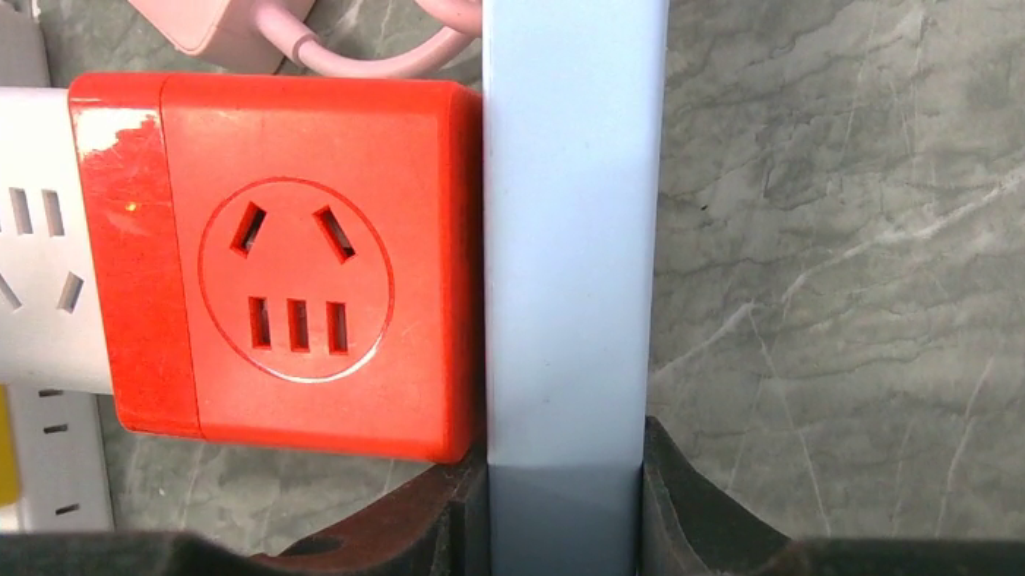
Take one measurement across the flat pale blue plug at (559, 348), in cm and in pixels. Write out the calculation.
Real span ≈ 2.6 cm
Edges: (486, 346), (649, 352)
Span in pixels = √((649 - 486)² + (352 - 346)²) = 163 px
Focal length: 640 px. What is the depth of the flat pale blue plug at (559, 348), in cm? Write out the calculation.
Distance = focal length · real span / span in pixels = 640 · 2.6 / 163 = 10.2 cm
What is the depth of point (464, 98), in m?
0.09
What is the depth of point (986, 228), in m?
0.14
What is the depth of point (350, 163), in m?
0.09
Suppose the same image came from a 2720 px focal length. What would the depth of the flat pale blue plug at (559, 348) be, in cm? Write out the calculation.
Distance = focal length · real span / span in pixels = 2720 · 2.6 / 163 = 43.4 cm
